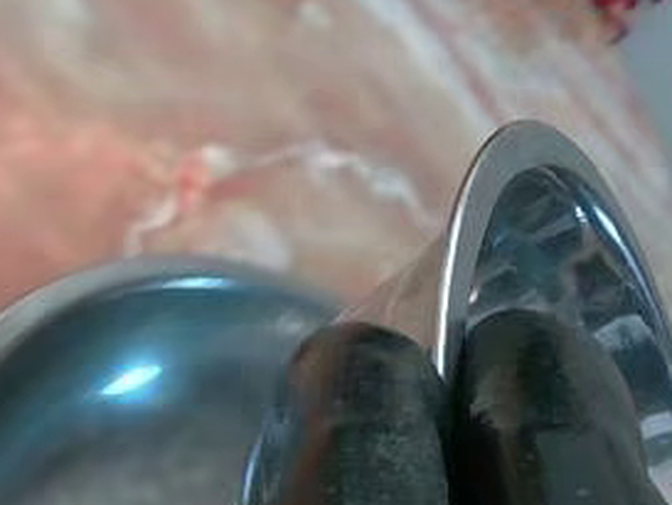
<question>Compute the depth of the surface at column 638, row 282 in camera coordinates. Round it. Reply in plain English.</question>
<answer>From where the picture was taken, the surface at column 638, row 282 is about 20 centimetres away.</answer>
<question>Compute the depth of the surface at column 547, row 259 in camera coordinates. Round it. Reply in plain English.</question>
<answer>From where the picture was taken, the surface at column 547, row 259 is about 19 centimetres away.</answer>
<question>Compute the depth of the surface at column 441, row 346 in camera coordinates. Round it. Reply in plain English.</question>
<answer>From where the picture was taken, the surface at column 441, row 346 is about 10 centimetres away.</answer>
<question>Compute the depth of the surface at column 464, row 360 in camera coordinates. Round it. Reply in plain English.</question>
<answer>From where the picture was taken, the surface at column 464, row 360 is about 10 centimetres away.</answer>
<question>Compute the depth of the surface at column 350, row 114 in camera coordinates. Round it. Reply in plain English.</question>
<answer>From where the picture was taken, the surface at column 350, row 114 is about 39 centimetres away.</answer>
